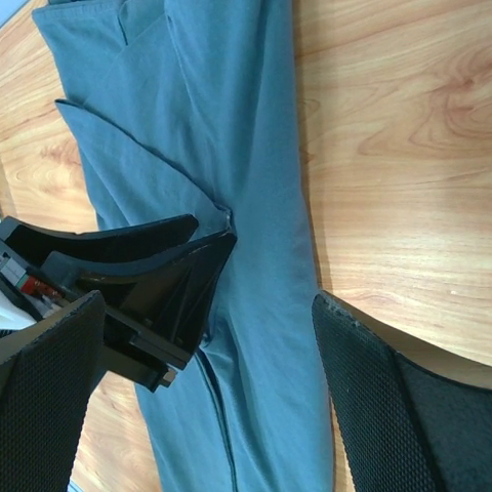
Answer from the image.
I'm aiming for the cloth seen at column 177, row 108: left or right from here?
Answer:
left
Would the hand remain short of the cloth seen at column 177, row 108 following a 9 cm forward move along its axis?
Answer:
Yep
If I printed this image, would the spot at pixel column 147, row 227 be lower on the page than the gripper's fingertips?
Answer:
Nope
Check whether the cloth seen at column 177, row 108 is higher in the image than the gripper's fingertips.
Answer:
Yep
